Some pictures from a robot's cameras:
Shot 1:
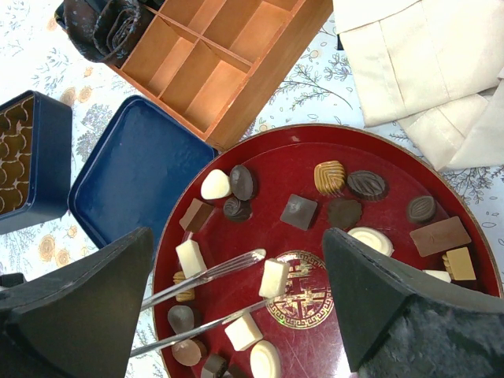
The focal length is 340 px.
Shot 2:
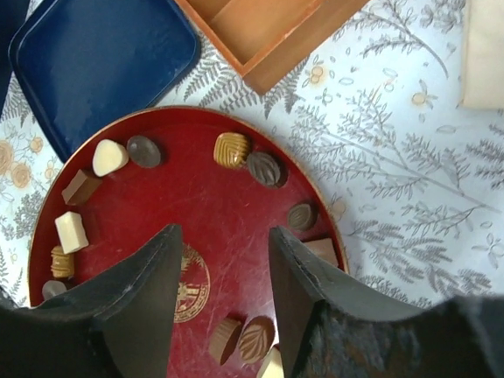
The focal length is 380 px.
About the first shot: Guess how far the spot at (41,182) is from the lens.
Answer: Close to 44.4 cm.
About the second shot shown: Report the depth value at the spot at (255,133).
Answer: Approximately 29.4 cm.
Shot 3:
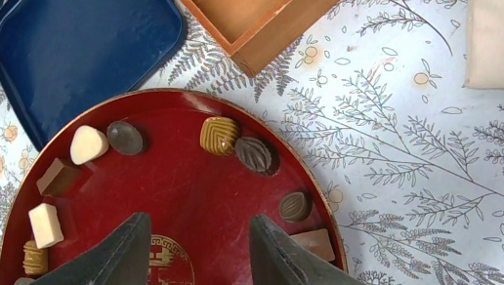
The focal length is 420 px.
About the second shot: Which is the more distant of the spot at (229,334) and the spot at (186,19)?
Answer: The more distant is the spot at (186,19).
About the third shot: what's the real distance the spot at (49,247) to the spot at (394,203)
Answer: 29.3 cm
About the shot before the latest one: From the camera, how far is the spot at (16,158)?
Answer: Maybe 40.6 cm.
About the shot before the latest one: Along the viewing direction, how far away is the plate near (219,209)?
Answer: 31.9 cm from the camera.
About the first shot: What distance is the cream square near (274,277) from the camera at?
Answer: Looks like 31.4 cm.
